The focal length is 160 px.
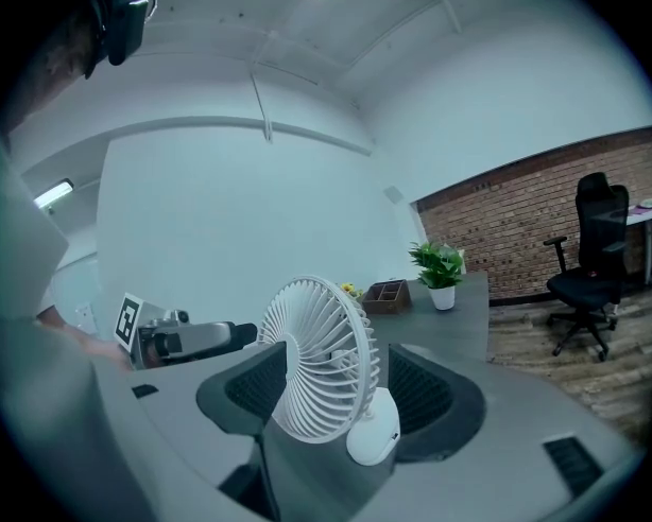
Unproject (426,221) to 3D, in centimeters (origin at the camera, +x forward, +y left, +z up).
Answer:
(171.6, -120.5, 49.0)

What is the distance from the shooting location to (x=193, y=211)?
25.56 inches

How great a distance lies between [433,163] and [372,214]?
37.11 inches

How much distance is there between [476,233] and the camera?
4.296 feet

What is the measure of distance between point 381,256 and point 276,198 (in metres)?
1.008

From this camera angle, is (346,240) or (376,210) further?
(376,210)

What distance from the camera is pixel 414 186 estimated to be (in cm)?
161.5

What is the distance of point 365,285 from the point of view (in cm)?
122.2

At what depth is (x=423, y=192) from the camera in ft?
5.147

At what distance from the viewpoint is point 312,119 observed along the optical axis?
3.892ft

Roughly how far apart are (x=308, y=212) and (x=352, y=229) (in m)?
0.396

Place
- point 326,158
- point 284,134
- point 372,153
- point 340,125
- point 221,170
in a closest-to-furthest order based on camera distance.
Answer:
point 221,170
point 284,134
point 326,158
point 340,125
point 372,153

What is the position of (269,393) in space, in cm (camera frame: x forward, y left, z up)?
(7.0, 3.2, -7.2)

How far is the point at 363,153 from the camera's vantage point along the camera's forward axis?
5.395ft

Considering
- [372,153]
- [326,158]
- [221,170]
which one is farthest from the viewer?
[372,153]

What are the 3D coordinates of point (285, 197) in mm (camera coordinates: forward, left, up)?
(959, 257, 396)

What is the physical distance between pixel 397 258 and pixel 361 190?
0.782 m

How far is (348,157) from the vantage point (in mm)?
1469

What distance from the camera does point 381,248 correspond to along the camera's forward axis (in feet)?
4.758

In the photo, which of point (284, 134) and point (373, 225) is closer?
point (284, 134)

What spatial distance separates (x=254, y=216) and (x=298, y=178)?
1.476 feet

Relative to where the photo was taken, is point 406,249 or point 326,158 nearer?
point 326,158

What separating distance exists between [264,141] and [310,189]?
0.475 m
